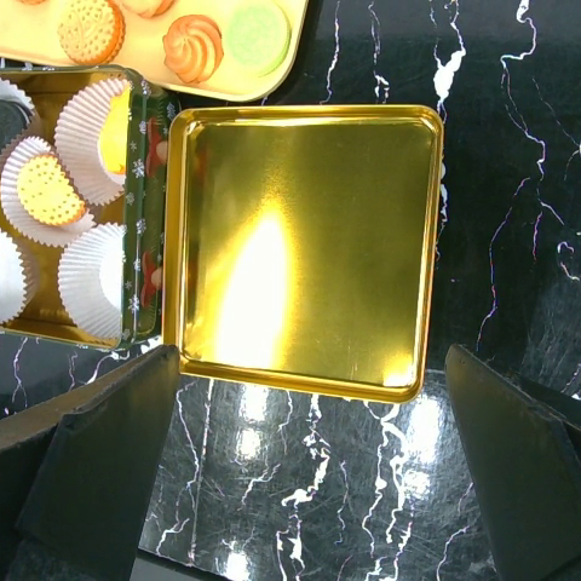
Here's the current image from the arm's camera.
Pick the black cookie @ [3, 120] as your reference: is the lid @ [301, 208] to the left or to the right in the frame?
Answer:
right
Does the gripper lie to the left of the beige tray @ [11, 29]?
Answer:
no
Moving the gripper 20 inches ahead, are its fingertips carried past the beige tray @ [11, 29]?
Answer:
yes
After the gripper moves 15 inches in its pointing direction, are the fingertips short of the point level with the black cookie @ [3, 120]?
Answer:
no
